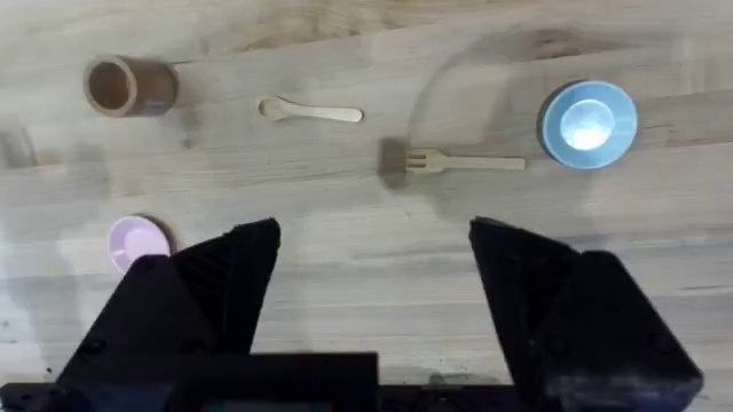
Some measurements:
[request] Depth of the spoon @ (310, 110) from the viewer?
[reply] About 424mm.
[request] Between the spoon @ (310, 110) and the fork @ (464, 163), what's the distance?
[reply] About 162mm.
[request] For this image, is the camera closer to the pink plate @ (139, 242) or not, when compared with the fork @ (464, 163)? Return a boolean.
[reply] False
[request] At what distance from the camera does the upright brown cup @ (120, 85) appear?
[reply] About 427mm.
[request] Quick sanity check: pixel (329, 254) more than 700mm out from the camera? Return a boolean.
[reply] False
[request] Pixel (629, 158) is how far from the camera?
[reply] About 385mm.
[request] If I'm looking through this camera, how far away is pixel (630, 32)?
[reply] About 363mm.
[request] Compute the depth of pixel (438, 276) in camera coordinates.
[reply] About 441mm.
